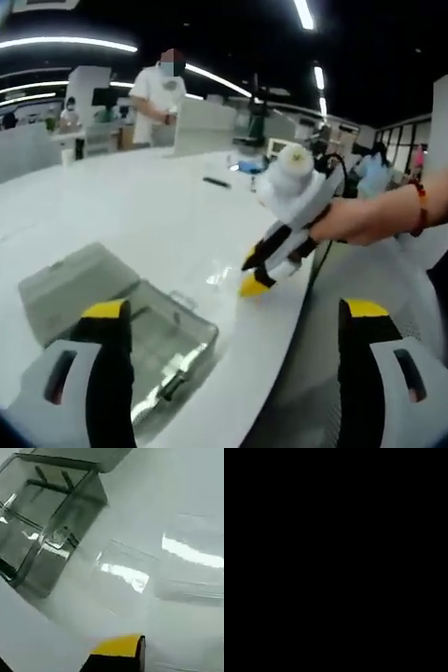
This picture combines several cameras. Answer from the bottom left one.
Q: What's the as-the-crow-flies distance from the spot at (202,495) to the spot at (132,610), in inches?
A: 4.8
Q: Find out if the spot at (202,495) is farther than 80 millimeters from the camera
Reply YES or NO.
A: YES
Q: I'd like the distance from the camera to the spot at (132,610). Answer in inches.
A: 5.8
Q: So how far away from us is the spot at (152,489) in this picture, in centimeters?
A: 19.1
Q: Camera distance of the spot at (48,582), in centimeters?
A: 16.8
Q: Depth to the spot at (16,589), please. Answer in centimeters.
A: 19.1
